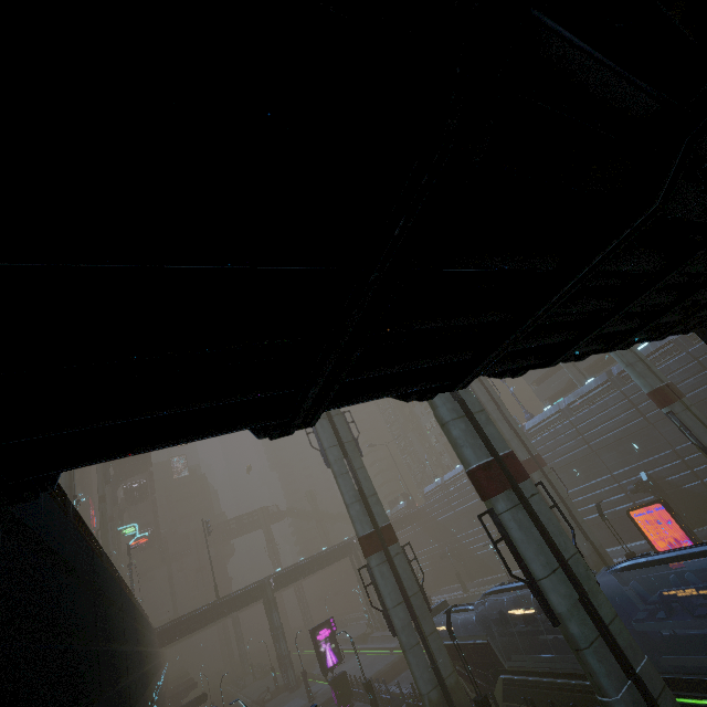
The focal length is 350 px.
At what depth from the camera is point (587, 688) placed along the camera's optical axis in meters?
14.1

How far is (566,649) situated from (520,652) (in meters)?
2.77

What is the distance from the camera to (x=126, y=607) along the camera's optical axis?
13250mm

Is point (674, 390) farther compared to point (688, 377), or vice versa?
point (688, 377)

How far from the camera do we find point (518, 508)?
38.9 ft

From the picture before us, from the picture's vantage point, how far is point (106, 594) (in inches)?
360

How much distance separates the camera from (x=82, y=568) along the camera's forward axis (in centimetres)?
668

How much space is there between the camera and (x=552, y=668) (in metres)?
16.1

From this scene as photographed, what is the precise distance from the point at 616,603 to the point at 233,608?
44.0 meters

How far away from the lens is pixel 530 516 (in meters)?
11.8

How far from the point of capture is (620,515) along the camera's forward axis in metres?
34.2

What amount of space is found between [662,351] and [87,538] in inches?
1584

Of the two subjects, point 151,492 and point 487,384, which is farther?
point 151,492

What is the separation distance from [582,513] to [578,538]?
14.7 meters

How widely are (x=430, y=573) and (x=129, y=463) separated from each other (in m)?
54.9

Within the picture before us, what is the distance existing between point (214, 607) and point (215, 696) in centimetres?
3693

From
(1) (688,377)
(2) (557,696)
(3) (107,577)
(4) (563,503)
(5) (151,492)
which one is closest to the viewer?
(3) (107,577)

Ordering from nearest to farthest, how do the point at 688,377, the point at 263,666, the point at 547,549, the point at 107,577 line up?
the point at 107,577 < the point at 547,549 < the point at 688,377 < the point at 263,666

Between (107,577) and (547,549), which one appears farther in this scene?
(547,549)

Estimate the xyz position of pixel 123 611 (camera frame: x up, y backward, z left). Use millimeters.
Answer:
(-9070, -12430, 8099)

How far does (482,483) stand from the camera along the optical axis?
12.1 meters

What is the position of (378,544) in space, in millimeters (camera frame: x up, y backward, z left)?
(-10680, -19812, -1393)

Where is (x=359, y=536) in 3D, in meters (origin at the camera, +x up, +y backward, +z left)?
(-10.30, -19.92, -0.34)
